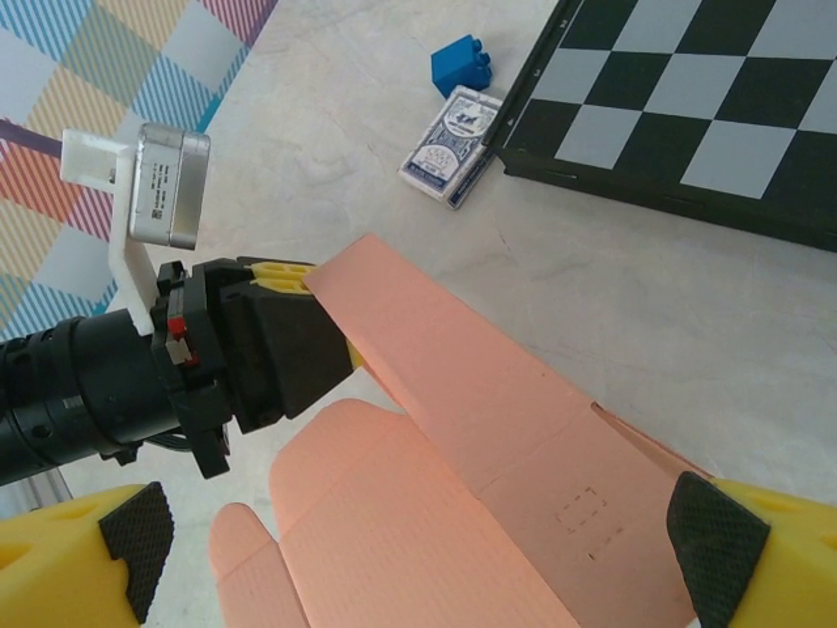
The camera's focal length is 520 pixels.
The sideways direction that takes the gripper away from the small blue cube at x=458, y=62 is left.
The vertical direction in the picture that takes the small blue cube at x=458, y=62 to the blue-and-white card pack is down.
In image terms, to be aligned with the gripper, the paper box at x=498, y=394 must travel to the left.
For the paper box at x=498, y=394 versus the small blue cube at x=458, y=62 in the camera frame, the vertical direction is down.
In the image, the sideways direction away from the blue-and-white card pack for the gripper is left.
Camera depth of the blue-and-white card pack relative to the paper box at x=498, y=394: farther.
